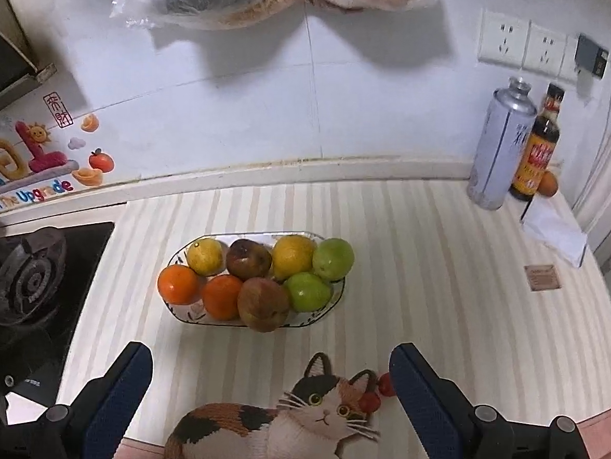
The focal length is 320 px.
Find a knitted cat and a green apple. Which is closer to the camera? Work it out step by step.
Knitted cat: at (229, 442), depth ≈ 35.8 cm
Green apple: at (333, 257), depth ≈ 40.2 cm
Depths: 35.8 < 40.2
Answer: knitted cat
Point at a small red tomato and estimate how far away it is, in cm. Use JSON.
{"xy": [368, 403], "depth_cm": 35.0}
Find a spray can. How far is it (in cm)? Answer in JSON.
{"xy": [509, 118], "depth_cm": 34.2}
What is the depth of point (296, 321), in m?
0.429
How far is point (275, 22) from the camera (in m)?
0.356
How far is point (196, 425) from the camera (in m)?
0.377
